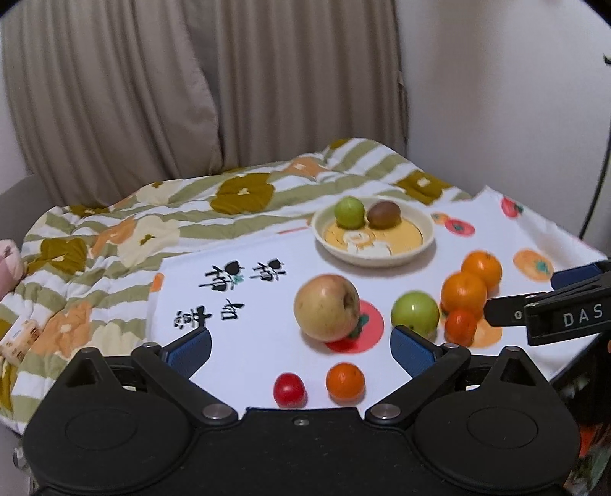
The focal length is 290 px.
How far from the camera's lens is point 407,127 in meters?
1.410

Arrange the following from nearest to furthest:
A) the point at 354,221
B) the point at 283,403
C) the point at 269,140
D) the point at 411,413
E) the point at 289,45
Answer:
1. the point at 411,413
2. the point at 283,403
3. the point at 354,221
4. the point at 289,45
5. the point at 269,140

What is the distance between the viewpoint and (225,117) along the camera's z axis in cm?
118.7

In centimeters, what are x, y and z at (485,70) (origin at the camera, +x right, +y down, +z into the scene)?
(71.3, -75.0, 72.6)

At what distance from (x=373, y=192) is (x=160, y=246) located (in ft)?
2.432

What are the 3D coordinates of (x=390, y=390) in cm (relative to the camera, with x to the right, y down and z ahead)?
(8.7, 12.3, 25.1)

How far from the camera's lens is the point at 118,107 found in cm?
100.6

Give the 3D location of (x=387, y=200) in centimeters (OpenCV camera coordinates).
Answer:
(15.2, -11.3, 47.9)

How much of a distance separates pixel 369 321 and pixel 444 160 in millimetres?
1224

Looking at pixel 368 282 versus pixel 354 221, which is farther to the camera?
pixel 354 221

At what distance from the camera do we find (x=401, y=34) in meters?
1.080

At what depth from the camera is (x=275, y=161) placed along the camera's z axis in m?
1.461

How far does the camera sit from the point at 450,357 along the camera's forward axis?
0.281 ft

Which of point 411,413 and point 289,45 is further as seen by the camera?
point 289,45

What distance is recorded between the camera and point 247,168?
4.449 feet

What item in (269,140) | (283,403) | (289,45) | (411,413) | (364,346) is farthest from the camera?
(269,140)

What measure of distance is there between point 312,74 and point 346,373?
4.721 feet

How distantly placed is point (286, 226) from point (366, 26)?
1.218 meters

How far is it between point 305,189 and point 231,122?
0.598m

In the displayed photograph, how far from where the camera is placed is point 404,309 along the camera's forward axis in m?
0.278

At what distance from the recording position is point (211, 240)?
34.29 inches

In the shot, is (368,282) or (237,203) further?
(237,203)

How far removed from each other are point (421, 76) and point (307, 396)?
150.1cm
